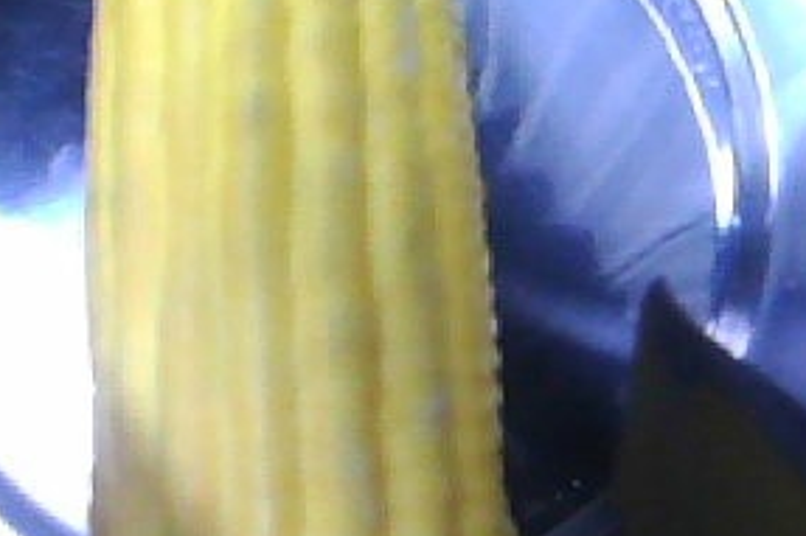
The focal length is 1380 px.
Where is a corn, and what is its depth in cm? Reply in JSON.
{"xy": [304, 237], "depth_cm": 11.4}
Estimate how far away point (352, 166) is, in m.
0.12
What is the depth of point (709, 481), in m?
0.10
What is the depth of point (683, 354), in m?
0.10
